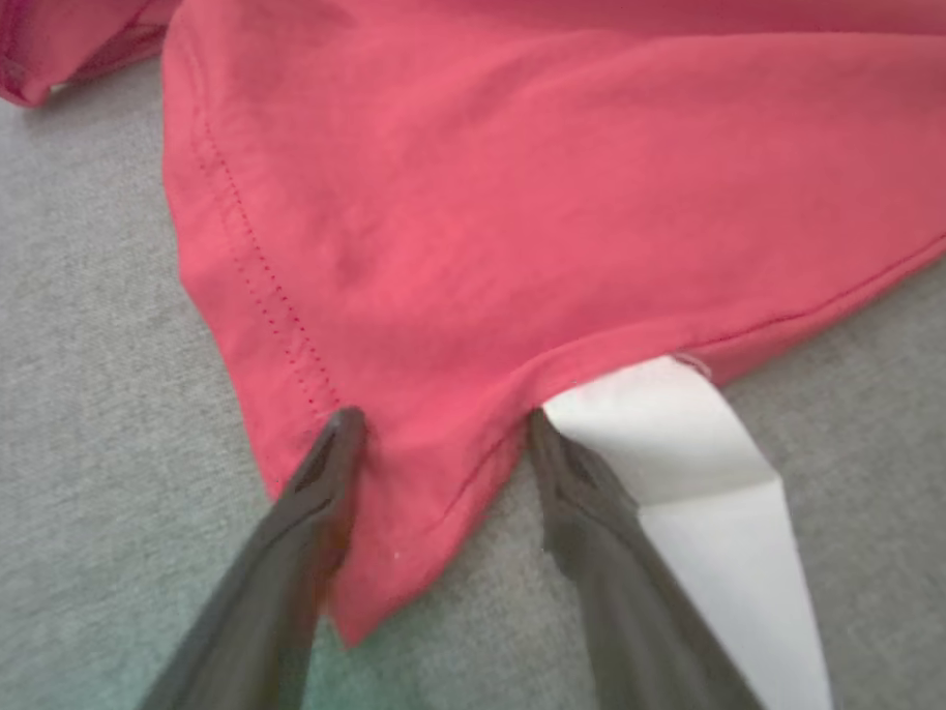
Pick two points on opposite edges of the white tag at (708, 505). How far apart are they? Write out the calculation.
Real size ~ 6.1 cm
Opposite edges: (610, 373), (824, 660)
Apparent size = sqrt((824 - 610)**2 + (660 - 373)**2) = 358 px
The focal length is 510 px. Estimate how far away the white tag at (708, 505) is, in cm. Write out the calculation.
Depth = focal length * real size / apparent size = 510 * 6.1 / 358 = 8.7 cm
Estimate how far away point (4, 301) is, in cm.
12.1
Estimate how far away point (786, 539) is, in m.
0.090
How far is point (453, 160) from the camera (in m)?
0.125
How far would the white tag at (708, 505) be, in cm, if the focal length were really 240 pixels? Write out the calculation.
Depth = focal length * real size / apparent size = 240 * 6.1 / 358 = 4.1 cm
